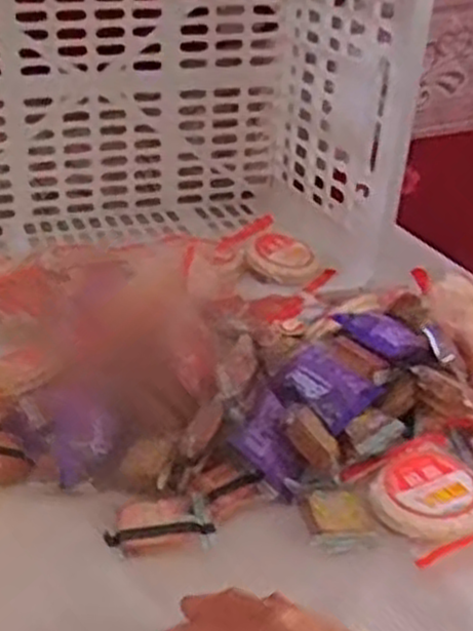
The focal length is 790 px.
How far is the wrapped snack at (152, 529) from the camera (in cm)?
54.0
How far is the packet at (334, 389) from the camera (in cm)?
62.0
